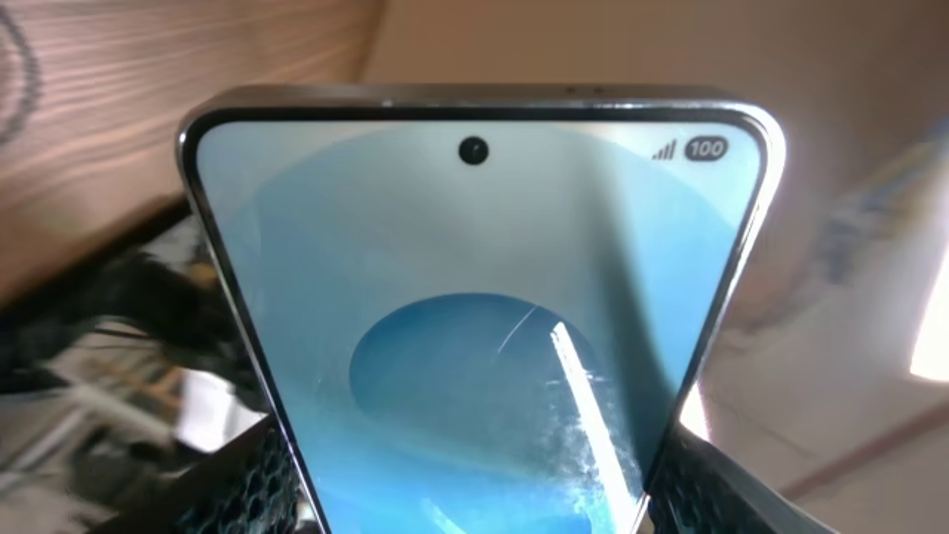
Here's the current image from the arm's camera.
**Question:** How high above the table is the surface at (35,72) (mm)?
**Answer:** approximately 0 mm

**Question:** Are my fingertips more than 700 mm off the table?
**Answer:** no

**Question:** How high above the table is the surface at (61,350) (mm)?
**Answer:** approximately 28 mm

